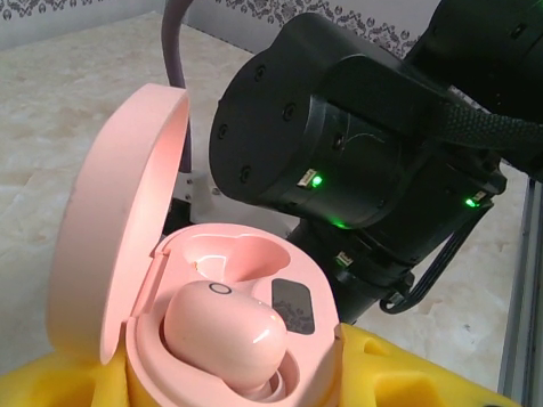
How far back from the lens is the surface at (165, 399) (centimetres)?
6.6 cm

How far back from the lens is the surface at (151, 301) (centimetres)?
8.3 cm

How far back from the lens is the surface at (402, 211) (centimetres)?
19.8 cm

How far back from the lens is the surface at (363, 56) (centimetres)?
13.8 cm

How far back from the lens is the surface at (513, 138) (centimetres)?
16.1 cm

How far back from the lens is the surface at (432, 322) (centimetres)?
41.1 cm

